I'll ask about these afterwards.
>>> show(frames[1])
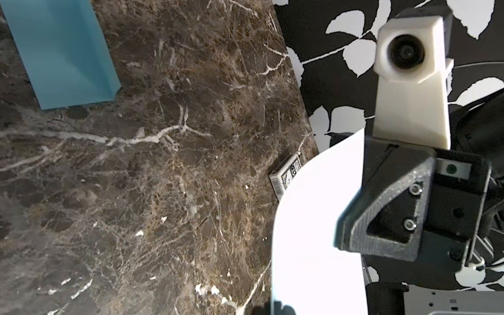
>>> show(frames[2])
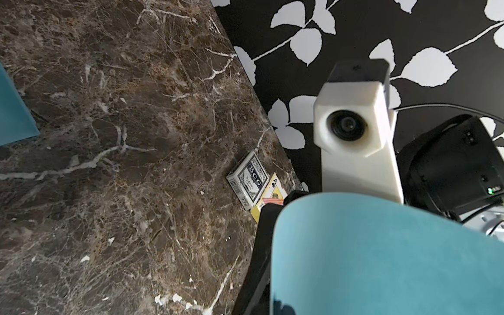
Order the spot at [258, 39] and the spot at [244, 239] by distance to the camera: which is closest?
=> The spot at [244, 239]
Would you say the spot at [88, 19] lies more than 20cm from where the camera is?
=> Yep
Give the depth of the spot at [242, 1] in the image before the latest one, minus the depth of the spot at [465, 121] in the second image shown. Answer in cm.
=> 34.8cm
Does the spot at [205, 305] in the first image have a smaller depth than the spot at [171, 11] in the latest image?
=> Yep
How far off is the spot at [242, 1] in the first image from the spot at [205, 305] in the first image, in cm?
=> 47.2cm
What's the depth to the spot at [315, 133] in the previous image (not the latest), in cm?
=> 78.0cm
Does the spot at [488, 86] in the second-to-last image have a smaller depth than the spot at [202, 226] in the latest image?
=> Nope
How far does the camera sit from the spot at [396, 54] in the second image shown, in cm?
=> 62.3cm
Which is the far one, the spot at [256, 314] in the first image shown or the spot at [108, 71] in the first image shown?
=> The spot at [108, 71] in the first image shown
